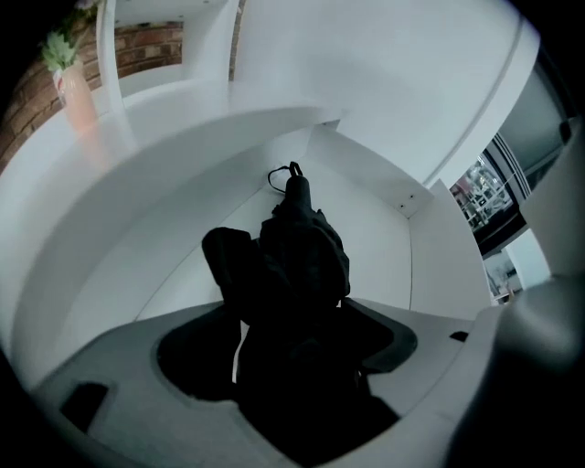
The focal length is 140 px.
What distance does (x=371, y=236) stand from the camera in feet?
0.68

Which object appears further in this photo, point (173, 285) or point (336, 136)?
point (336, 136)

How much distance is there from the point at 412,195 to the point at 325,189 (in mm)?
191

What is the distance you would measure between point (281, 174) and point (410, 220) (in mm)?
292

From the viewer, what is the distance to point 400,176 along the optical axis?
22.3 centimetres

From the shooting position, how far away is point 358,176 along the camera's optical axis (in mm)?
268

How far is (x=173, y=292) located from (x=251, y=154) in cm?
19.4

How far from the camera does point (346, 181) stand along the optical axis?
27.1cm

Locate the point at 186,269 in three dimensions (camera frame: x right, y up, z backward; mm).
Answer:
(-132, -43, -141)

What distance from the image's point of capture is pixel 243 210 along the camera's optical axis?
0.638 ft

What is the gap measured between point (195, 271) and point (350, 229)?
221 mm

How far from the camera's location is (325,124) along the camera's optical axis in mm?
232

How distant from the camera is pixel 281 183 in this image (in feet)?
0.78

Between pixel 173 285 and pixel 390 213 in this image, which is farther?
pixel 390 213

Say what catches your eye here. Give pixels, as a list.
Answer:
- black umbrella [302,242]

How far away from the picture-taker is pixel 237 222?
182 millimetres

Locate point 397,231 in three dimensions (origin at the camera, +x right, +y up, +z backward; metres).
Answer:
(0.198, 0.005, -0.228)

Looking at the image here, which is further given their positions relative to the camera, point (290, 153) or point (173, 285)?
point (290, 153)
